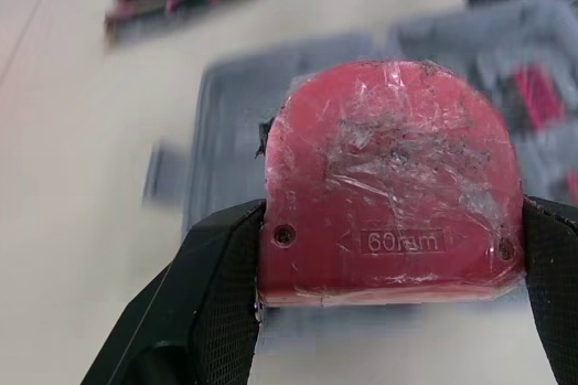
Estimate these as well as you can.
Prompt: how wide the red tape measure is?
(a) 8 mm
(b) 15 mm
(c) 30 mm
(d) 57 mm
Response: d

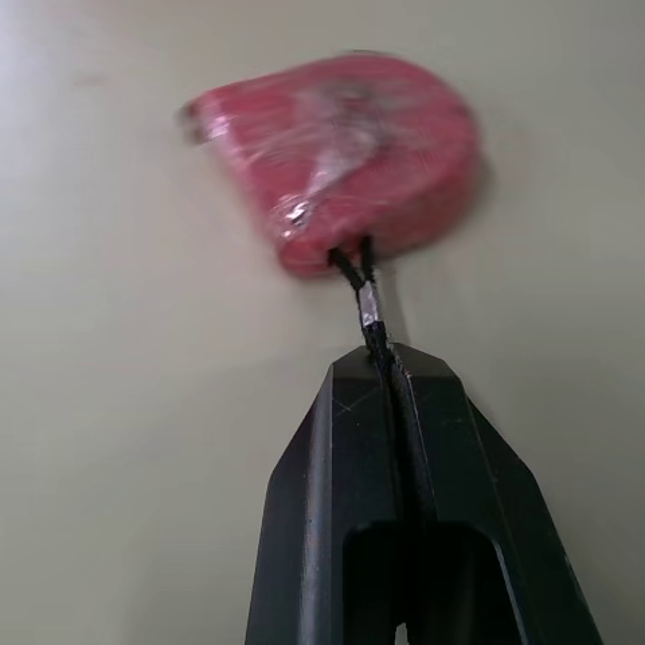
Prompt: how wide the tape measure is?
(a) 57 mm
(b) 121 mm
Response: a

